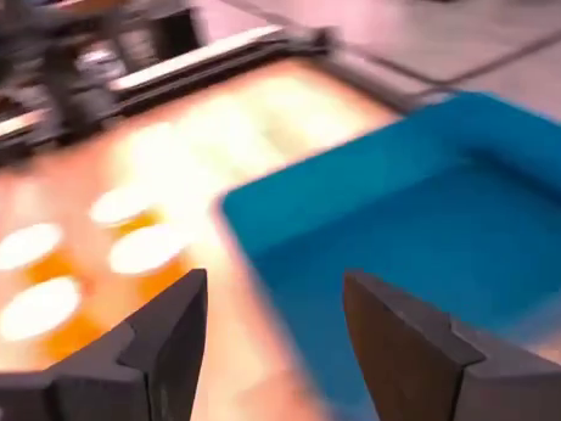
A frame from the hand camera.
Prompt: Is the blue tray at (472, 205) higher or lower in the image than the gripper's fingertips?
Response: Higher

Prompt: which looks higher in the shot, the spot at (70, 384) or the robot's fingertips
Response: The robot's fingertips

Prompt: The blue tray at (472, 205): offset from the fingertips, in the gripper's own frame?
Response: 17.8 cm to the right, 4.8 cm down and 21.7 cm forward

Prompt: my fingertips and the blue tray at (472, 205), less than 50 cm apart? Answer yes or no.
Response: Yes

